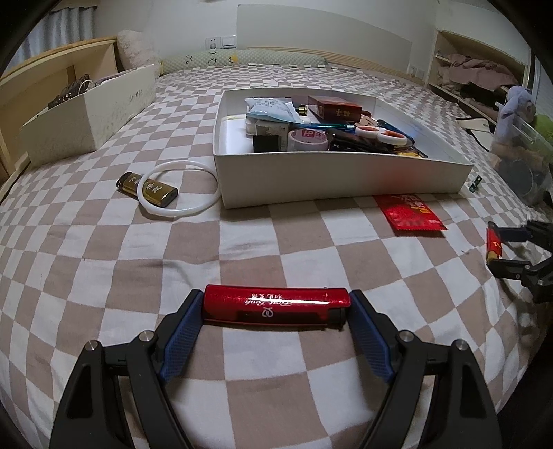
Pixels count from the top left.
**Tell me: the glossy red lighter at (275, 307) or the red packet, which is nearer the camera?**
the glossy red lighter

**Set the gripper width for the glossy red lighter at (275, 307): how wide is it? In metres, please.**
0.02 m

**Estimate how far from the lens the gold lighter at (147, 188) is. In metres, please.**
0.16 m

**Depth to the white container, please. In metres, please.**
0.16 m

